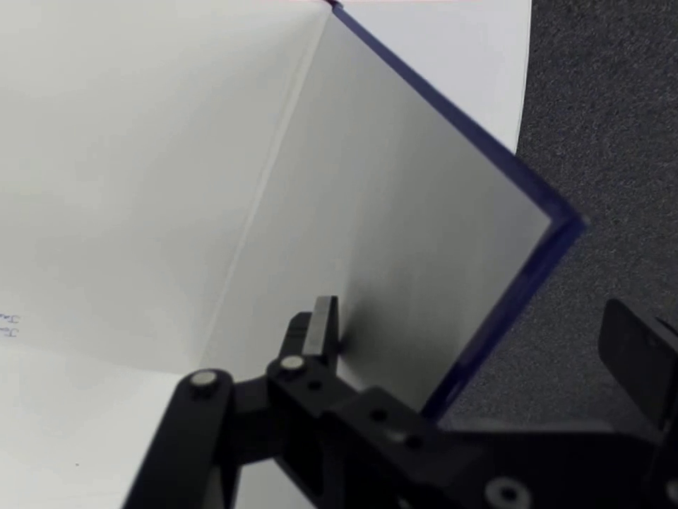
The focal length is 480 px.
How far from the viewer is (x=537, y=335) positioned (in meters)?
1.52

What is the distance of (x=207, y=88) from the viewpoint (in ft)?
0.77

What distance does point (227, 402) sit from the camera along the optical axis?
0.10 meters

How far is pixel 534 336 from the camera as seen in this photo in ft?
4.99

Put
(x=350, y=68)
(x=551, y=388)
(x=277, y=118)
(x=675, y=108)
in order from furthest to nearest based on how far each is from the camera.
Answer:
(x=551, y=388)
(x=675, y=108)
(x=277, y=118)
(x=350, y=68)

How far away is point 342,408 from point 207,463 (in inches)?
0.98

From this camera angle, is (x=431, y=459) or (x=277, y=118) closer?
(x=431, y=459)

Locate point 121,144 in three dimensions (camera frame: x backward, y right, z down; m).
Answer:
(-0.247, -0.107, -0.054)

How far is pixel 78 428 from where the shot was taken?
1.351 feet

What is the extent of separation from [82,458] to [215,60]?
37.3 cm

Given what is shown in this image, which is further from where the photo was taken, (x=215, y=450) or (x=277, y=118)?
(x=277, y=118)

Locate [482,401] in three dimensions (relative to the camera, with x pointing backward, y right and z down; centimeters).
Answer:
(-166.5, 50.3, 51.5)

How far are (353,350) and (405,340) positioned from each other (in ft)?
0.09

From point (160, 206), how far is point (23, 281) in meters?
0.09

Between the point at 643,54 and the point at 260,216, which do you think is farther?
the point at 643,54

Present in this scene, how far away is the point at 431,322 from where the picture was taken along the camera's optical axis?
0.12 meters

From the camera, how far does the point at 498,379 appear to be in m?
1.62

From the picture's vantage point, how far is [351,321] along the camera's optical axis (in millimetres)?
160

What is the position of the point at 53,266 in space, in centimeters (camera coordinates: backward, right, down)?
(-28.3, -15.9, 0.7)

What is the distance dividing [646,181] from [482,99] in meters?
1.20

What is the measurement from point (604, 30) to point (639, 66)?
0.449ft

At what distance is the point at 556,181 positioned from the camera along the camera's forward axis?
1.19m

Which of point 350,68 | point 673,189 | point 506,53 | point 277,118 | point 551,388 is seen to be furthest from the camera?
point 551,388
